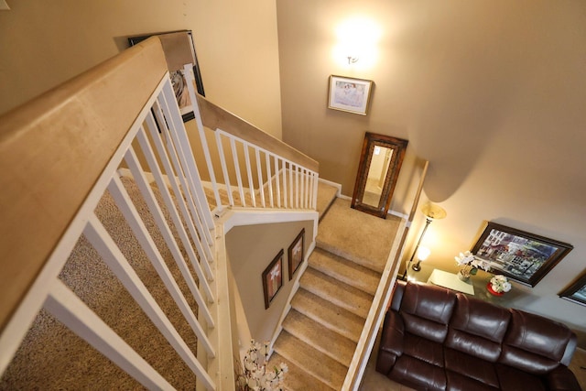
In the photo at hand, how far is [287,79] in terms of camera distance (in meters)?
3.41

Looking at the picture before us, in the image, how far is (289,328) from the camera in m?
3.10

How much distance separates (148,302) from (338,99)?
3163 mm

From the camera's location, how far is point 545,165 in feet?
8.08

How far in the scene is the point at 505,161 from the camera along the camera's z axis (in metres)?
2.62

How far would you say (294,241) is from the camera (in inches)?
104

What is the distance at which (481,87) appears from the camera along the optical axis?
7.91 feet

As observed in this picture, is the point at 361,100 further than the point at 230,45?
Yes

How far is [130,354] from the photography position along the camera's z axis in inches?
15.8

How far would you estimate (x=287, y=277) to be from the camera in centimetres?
284

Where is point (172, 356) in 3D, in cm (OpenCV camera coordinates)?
(-38, 50, 78)

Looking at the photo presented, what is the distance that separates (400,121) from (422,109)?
256mm

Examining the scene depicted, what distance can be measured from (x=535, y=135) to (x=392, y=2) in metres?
1.87

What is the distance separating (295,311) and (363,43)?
3.27 m

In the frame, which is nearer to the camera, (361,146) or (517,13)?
(517,13)

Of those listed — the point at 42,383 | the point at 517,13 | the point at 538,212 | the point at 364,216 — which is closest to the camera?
the point at 42,383

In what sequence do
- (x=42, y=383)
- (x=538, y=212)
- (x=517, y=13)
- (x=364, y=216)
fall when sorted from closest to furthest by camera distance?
(x=42, y=383) → (x=517, y=13) → (x=538, y=212) → (x=364, y=216)

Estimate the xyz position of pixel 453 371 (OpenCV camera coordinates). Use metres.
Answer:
(1.82, 1.99, 2.83)

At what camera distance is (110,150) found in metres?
0.36

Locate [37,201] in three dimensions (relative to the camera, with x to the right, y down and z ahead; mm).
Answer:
(-231, 6, 226)

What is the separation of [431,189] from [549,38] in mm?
1699

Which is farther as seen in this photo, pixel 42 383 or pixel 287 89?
pixel 287 89

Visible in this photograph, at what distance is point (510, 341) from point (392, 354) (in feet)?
4.38
